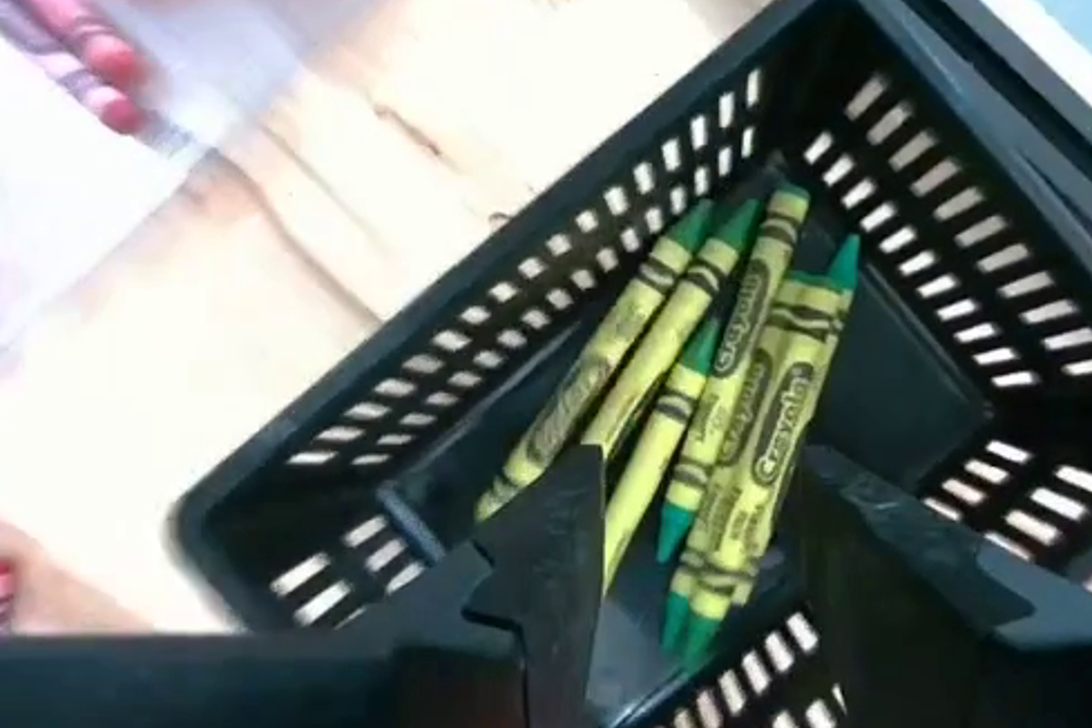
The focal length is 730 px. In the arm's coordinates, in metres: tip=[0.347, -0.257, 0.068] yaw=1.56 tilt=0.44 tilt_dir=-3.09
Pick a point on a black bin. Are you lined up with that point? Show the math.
Black bin: at (988, 391)
Where the gripper would land: (699, 464)
Gap right in the image ≈ 0.069 m
Gap up in the image ≈ 0.017 m
Image right, in the arm's axes = (cos(yaw), sin(yaw)) = (cos(1.56), sin(1.56)) = (0.011, 1.000)
Image up, in the arm's axes = (-sin(yaw), cos(yaw)) = (-1.000, 0.011)
Move = gap right · image right + gap up · image up = 0.069 · (0.011, 1.000) + 0.017 · (-1.000, 0.011) = (-0.016, 0.069) m
Goal = tip + move = (0.347, -0.257) + (-0.016, 0.069) = (0.331, -0.188) m
Distance to move = √((-0.016)² + 0.069²) = 0.071 m
Lined up (within 0.02 m)? 0.071 ≥ 0.02, so no
